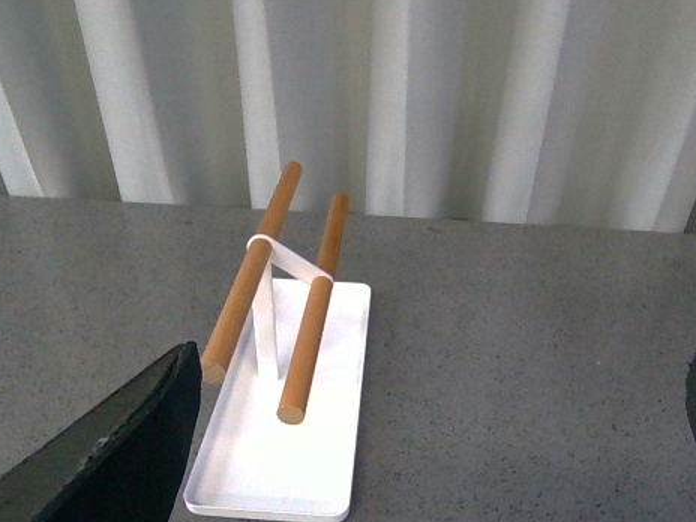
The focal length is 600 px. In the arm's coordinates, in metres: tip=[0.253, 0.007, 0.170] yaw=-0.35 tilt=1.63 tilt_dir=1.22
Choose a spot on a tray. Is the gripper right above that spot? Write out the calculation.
Tray: at (279, 444)
Going straight down, the gripper lands: below the image
Error right in the image ≈ -0.076 m
Error up in the image ≈ 0.236 m
Image right, in the arm's axes = (cos(yaw), sin(yaw)) = (cos(-0.35), sin(-0.35)) = (0.939, -0.343)
Image up, in the arm's axes = (-sin(yaw), cos(yaw)) = (0.343, 0.939)
Move = error right · image right + error up · image up = -0.076 · (0.939, -0.343) + 0.236 · (0.343, 0.939) = (0.010, 0.248) m
New position = tip + move = (0.253, 0.007) + (0.010, 0.248) = (0.263, 0.255) m
Length of the move = √(0.010² + 0.248²) = 0.248 m
Lined up (within 0.02 m)? 0.248 ≥ 0.02, so no
